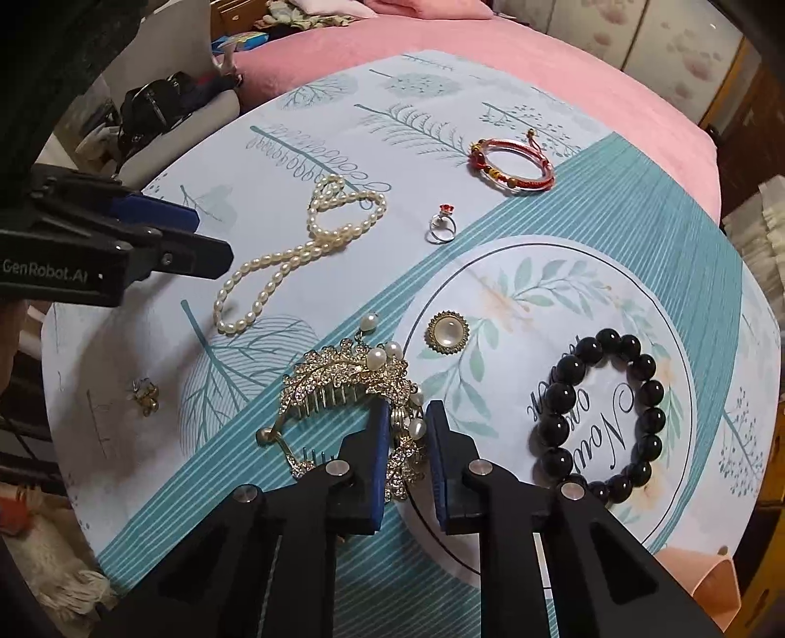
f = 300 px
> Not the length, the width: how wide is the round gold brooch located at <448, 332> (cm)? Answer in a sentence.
For the round gold brooch located at <448, 332>, the width is 2.0 cm.
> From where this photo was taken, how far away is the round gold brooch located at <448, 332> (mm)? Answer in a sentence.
Seen from the camera, the round gold brooch located at <448, 332> lies at a depth of 141 mm.
